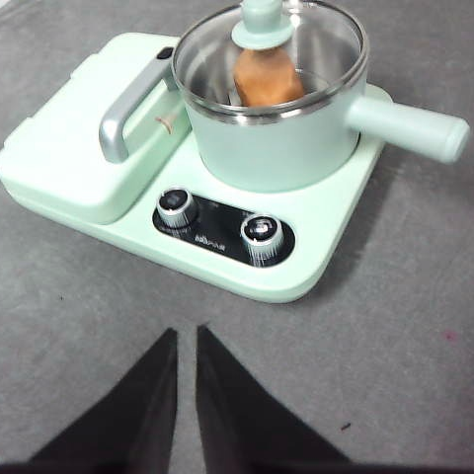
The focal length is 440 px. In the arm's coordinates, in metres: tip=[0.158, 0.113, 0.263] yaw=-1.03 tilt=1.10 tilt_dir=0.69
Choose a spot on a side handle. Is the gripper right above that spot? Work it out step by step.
Side handle: pixel (436, 135)
Where the gripper would land: below the image
Offset right in the image ≈ 0.148 m
Offset up in the image ≈ 0.203 m
Image right, in the arm's axes = (cos(yaw), sin(yaw)) = (cos(-1.03), sin(-1.03)) = (0.515, -0.857)
Image up, in the arm's axes = (-sin(yaw), cos(yaw)) = (0.857, 0.515)
Move = offset right × image right + offset up × image up = 0.148 × (0.515, -0.857) + 0.203 × (0.857, 0.515) = (0.250, -0.022) m
Goal = tip + move = (0.158, 0.113) + (0.250, -0.022) = (0.408, 0.091) m
Length of the move = √(0.250² + (-0.022)²) = 0.251 m
Lined up (within 0.02 m)? 0.251 ≥ 0.02, so no
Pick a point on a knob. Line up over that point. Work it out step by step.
Knob: pixel (175, 202)
Where the gripper would land: below the image
Offset right in the image ≈ -0.054 m
Offset up in the image ≈ 0.217 m
Image right, in the arm's axes = (cos(yaw), sin(yaw)) = (cos(-1.03), sin(-1.03)) = (0.515, -0.857)
Image up, in the arm's axes = (-sin(yaw), cos(yaw)) = (0.857, 0.515)
Move = offset right × image right + offset up × image up = -0.054 × (0.515, -0.857) + 0.217 × (0.857, 0.515) = (0.158, 0.158) m
Goal = tip + move = (0.158, 0.113) + (0.158, 0.158) = (0.316, 0.271) m
Length of the move = √(0.158² + 0.158²) = 0.223 m
Lined up before the move (within 0.02 m)? 0.223 ≥ 0.02, so no
